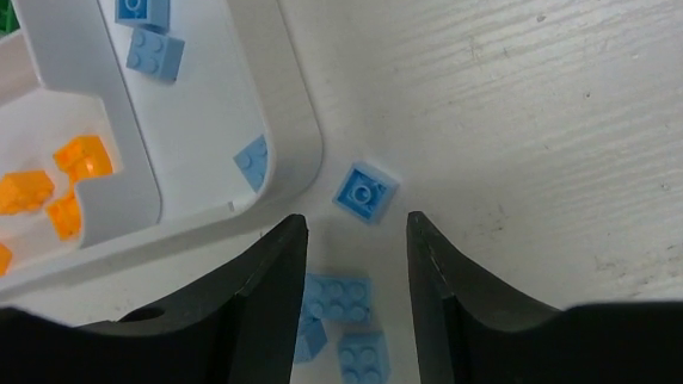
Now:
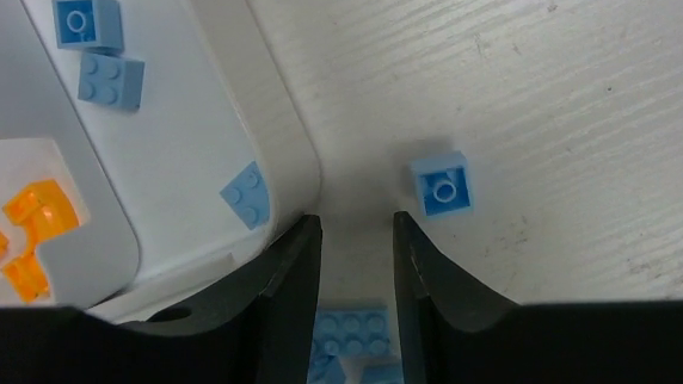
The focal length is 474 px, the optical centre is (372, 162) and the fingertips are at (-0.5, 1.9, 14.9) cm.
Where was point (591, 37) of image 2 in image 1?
[574, 47]
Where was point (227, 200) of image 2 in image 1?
[239, 165]
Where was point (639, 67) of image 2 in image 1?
[616, 77]
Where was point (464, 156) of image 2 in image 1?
[451, 146]
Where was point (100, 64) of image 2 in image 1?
[147, 39]
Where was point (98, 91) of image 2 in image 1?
[143, 61]
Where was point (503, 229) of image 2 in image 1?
[481, 216]
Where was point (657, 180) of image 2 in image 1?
[627, 184]
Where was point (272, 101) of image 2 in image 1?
[287, 83]
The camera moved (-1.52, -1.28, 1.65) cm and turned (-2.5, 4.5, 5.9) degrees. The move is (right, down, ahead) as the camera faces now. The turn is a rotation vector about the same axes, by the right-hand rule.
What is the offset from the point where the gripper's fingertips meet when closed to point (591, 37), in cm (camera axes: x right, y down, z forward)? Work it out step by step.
In image 1: (574, 47)
Lens distortion: small
Corrected for the turn = (574, 47) rotated by (2.5, -4.5, -5.9) degrees = (520, 10)
Shift in x = 520 - 591 = -71 px
Pixels from centre = 520 - 372 = 148 px
Depth = (focal length * move right - pixels from centre * move ahead) / shift = (474 * (-1.52) - 148 * 1.65) / (-71) = (-720.48 - 244.2) / (-71) = -964.68 / (-71) = 13.6 cm
Right of the camera = (x - centre x) * depth / focal length = (591 - 372) * 13.6 / 474 = 6.3 cm
Down from the camera = (y - centre y) * depth / focal length = (37 - 162) * 13.6 / 474 = -3.6 cm
From the fingertips = (right, down, depth) - fingertips = (6.3, -3.6, 13.6) - (-0.5, 1.9, 14.9) = (6.8, -5.5, -1.3) cm
Is that point where the fingertips would close? no
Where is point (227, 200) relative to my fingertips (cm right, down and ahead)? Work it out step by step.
In image 1: (239, 165)
Lens distortion: small
Corrected for the turn = (239, 165) rotated by (2.5, -4.5, -5.9) degrees = (198, 160)
Shift in y = 160 - 200 = -40 px
Pixels from centre = 160 - 162 = -2 px
Depth = (focal length * move down - pixels from centre * move ahead) / shift = (474 * (-1.28) - (-2) * 1.65) / (-40) = (-606.72 - (-3.3)) / (-40) = -603.42 / (-40) = 15.1 cm
Right of the camera = (x - centre x) * depth / focal length = (227 - 372) * 15.1 / 474 = -4.6 cm
Down from the camera = (y - centre y) * depth / focal length = (200 - 162) * 15.1 / 474 = 1.2 cm
From the fingertips = (right, down, depth) - fingertips = (-4.6, 1.2, 15.1) - (-0.5, 1.9, 14.9) = (-4.1, -0.7, 0.2) cm
Is that point where the fingertips would close? maybe
